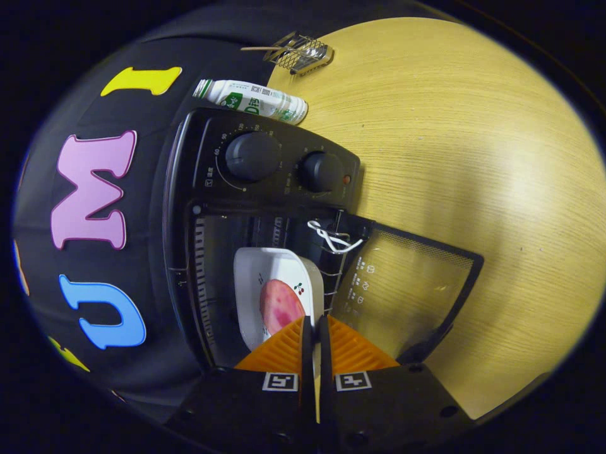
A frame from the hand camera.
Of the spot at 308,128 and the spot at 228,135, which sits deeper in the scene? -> The spot at 308,128.
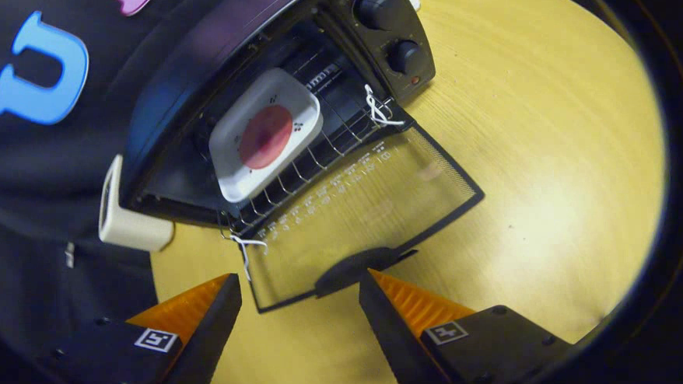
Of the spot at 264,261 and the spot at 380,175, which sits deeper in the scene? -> The spot at 264,261.
